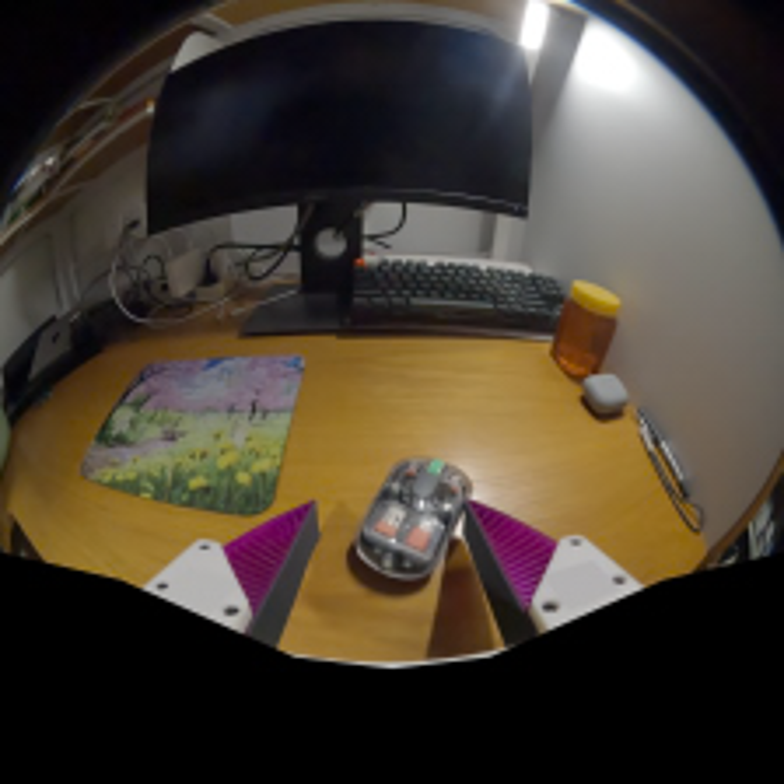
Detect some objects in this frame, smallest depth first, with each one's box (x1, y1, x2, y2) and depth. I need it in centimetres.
- transparent computer mouse: [357, 458, 472, 581]; 15.6 cm
- floral mouse pad: [80, 357, 304, 514]; 25.5 cm
- orange bottle: [553, 280, 620, 378]; 33.3 cm
- black keyboard: [350, 256, 564, 336]; 39.9 cm
- black cable: [206, 206, 312, 284]; 44.4 cm

